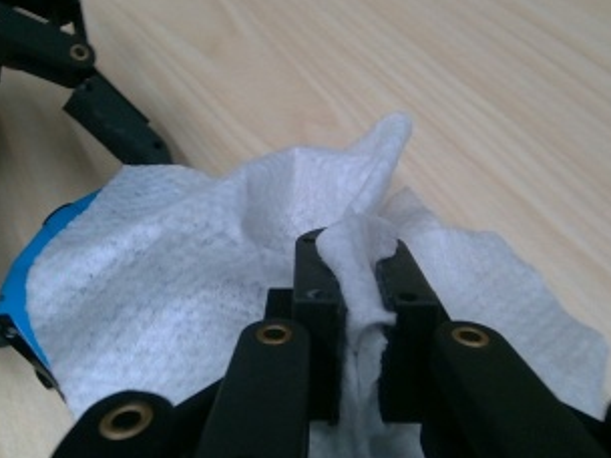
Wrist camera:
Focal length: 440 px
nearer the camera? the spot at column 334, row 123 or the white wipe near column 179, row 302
white wipe near column 179, row 302
